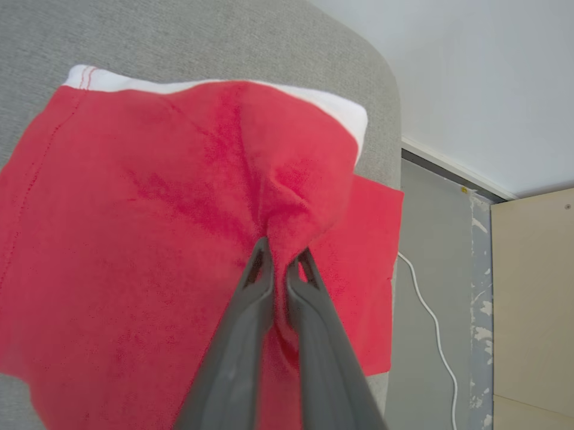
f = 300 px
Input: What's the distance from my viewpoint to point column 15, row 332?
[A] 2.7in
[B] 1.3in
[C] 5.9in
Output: C
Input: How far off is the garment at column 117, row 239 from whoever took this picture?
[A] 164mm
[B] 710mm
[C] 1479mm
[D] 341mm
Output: A
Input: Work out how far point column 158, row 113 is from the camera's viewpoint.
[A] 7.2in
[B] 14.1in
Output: A
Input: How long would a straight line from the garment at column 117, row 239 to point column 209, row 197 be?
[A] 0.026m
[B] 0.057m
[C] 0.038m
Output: B
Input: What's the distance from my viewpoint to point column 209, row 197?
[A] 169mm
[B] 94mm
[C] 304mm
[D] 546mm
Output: A
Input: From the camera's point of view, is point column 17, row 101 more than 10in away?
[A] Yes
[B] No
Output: B
